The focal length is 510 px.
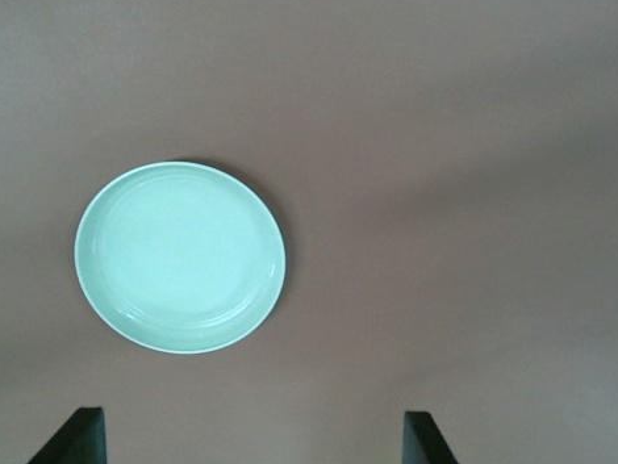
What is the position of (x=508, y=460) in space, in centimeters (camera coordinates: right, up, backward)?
(24.3, -28.0, -62.2)

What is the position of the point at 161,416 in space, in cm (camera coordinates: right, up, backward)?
(-16.8, -20.9, -56.8)

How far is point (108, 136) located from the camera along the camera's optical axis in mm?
457

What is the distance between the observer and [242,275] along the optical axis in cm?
50.7

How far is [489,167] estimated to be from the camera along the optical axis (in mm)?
491

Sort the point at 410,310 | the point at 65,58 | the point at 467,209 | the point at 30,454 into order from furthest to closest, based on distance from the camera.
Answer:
the point at 30,454, the point at 410,310, the point at 467,209, the point at 65,58

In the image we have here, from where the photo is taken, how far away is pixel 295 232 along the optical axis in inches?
19.71

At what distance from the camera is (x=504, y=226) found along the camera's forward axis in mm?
513

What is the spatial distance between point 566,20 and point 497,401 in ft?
1.330

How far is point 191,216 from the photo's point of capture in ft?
1.586

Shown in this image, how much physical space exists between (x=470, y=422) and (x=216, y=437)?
29.7 cm

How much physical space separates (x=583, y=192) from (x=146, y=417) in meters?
0.521

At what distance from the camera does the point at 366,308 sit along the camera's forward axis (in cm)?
53.5

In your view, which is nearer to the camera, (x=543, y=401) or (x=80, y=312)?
(x=80, y=312)

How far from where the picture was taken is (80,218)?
0.482 meters

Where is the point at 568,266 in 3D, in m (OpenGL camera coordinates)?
(0.268, -0.035, -0.532)

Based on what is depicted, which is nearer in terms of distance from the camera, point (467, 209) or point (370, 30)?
point (370, 30)

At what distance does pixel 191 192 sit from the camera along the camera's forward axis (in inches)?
18.66

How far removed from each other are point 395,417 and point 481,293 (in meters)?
0.178

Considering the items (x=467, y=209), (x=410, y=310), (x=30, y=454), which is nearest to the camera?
(x=467, y=209)

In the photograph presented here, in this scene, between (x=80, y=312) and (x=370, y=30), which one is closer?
(x=370, y=30)

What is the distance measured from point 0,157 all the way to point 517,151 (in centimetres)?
48.1

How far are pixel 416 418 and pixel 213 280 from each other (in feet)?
1.279
